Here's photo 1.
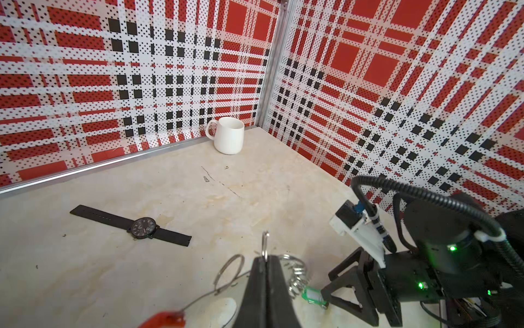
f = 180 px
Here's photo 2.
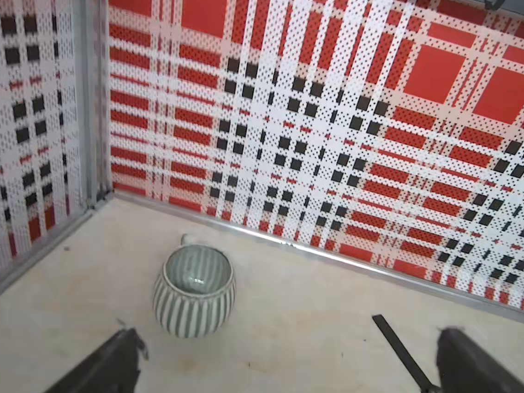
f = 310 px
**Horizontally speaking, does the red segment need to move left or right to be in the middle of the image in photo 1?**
Left

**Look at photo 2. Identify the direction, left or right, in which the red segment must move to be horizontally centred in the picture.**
Left

